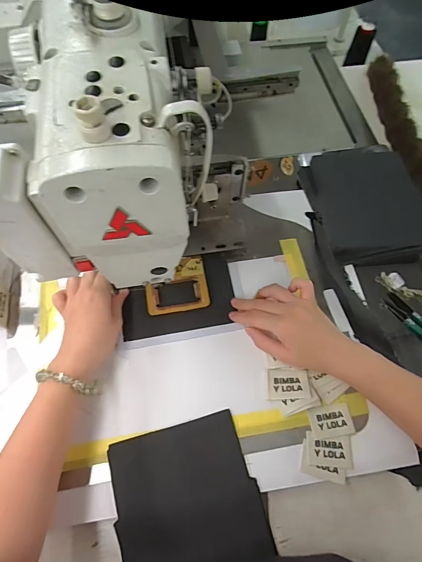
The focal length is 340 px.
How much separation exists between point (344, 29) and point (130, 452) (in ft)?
3.559

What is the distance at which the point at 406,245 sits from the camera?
18.51 inches

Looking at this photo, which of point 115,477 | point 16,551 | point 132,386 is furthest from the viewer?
point 132,386

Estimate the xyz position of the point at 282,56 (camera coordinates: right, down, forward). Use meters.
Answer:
(0.146, -0.456, 0.688)

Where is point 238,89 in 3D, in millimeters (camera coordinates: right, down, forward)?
(46, -324, 573)

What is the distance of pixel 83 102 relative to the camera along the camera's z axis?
0.211 meters

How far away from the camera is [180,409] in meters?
0.400

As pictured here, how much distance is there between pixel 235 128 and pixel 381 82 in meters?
0.310

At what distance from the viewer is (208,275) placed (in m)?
0.465

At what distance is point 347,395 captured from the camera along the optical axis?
0.405m

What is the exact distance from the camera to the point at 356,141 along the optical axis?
0.596m

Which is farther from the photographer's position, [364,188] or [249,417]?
[364,188]

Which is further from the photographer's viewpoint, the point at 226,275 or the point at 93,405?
the point at 226,275

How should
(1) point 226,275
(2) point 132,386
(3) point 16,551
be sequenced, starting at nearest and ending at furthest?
1. (3) point 16,551
2. (2) point 132,386
3. (1) point 226,275

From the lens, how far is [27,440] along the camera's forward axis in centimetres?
31.6

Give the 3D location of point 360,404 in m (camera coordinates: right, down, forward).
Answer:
(0.177, 0.146, 0.400)

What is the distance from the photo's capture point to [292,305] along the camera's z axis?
391 mm

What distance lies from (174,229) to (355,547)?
381 millimetres

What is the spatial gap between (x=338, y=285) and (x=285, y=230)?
111 mm

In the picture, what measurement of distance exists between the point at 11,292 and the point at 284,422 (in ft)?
1.278

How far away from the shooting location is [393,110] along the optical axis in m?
0.603

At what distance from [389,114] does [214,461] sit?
24.93 inches
